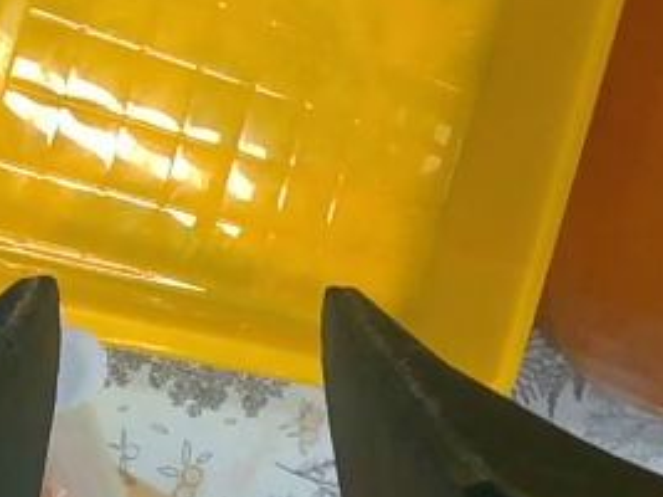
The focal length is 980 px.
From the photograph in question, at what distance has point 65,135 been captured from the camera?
36.1 cm

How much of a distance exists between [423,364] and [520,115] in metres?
0.336

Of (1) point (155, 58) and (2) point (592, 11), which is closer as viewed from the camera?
(1) point (155, 58)

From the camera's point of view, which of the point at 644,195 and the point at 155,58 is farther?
the point at 644,195

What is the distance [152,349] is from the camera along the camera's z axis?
0.331m

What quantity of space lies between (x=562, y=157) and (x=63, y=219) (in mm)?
203

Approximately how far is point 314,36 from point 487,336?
14.5cm

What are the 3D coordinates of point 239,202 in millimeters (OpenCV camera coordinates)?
(-39, -19, 406)

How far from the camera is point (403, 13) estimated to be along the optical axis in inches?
16.96

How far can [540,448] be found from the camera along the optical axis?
0.088 metres

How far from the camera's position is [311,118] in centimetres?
41.6

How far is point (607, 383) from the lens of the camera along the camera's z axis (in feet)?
1.528

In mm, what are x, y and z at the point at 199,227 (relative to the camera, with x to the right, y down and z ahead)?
(-54, -9, 398)

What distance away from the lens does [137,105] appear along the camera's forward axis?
37.5 centimetres

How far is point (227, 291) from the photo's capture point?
409 millimetres

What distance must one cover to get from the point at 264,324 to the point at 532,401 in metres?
0.182

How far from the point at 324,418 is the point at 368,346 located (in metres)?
0.340

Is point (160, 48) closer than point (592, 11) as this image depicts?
Yes

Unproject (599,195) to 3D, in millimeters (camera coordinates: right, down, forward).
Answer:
(118, -24, 452)

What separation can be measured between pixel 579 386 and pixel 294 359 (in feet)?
0.729

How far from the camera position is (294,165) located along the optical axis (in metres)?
0.416
